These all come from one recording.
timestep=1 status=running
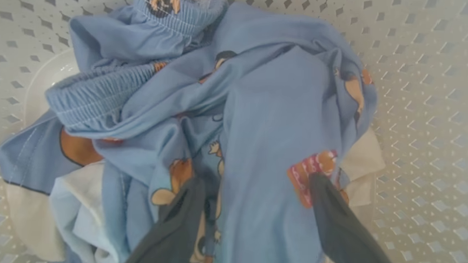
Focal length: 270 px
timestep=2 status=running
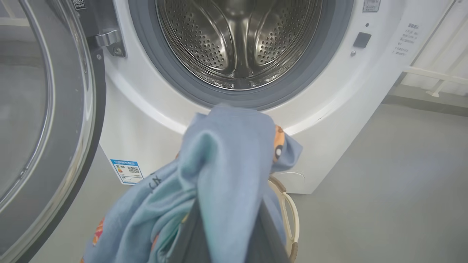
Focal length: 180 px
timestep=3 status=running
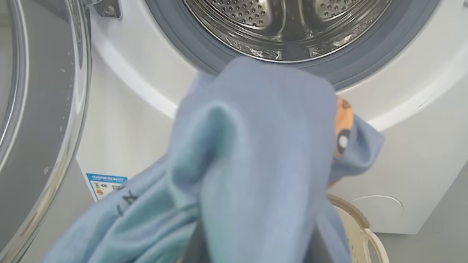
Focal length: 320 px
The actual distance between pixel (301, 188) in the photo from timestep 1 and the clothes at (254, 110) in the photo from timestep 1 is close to 31 mm.
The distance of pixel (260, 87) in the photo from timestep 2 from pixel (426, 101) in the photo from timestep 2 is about 1469 mm.
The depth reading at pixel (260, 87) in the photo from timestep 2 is 353 mm.
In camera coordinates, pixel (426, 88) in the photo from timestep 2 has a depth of 1255 mm.
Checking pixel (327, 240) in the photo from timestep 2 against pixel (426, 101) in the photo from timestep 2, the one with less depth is pixel (327, 240) in the photo from timestep 2.
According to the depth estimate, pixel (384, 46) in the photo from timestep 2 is 267 mm from the camera.
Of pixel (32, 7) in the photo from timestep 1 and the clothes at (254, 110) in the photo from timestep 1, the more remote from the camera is pixel (32, 7) in the photo from timestep 1.
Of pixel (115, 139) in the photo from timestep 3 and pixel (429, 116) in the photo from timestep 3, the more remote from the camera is pixel (115, 139) in the photo from timestep 3.
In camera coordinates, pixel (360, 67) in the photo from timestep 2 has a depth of 299 mm.
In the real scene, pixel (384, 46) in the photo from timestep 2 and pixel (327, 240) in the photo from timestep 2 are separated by 463 mm, point to point.
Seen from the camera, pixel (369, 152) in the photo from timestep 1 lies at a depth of 142 mm.
